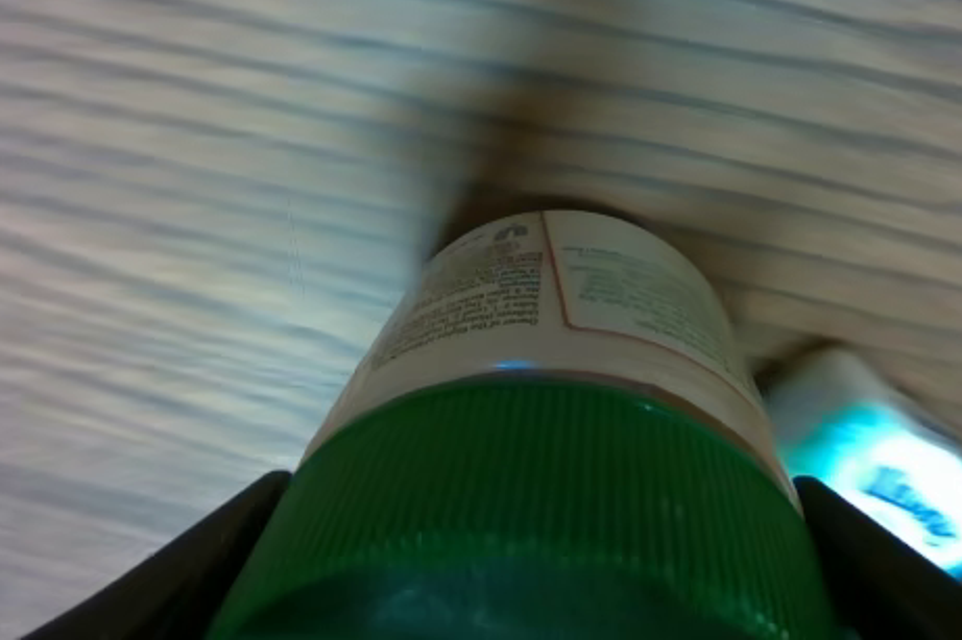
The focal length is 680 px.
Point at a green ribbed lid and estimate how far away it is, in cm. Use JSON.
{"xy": [524, 505], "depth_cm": 6.0}
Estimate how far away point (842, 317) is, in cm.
14.2
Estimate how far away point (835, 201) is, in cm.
13.1
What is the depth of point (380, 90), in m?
0.12
